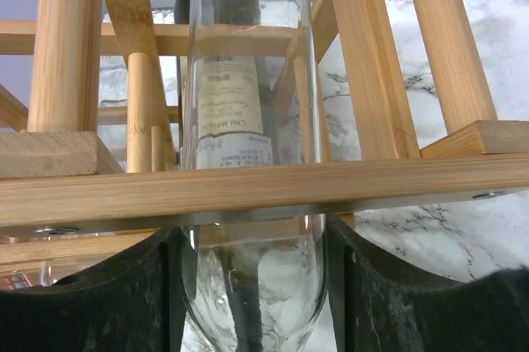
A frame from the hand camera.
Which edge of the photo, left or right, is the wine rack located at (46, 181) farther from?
right
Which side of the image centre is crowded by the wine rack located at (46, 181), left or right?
left
